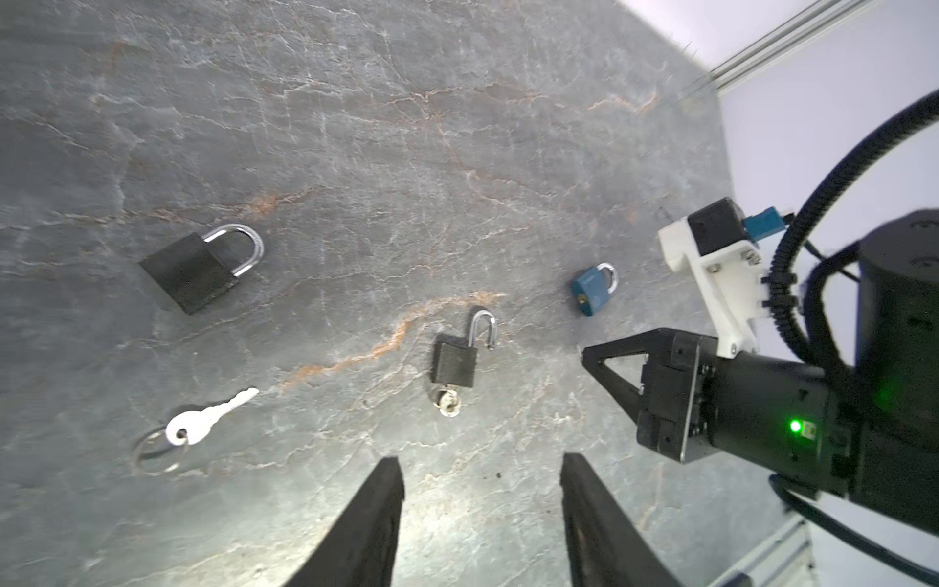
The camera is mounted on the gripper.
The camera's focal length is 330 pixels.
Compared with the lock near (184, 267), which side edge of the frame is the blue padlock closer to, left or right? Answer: right
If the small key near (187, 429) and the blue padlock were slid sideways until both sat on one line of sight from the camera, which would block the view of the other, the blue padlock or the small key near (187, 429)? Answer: the small key
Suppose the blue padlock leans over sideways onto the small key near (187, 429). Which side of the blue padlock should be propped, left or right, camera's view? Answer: left
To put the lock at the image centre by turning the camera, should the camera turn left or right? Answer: left
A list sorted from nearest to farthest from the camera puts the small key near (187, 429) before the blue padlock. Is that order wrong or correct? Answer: correct
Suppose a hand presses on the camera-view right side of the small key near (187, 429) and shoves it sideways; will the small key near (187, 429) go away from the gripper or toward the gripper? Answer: away from the gripper
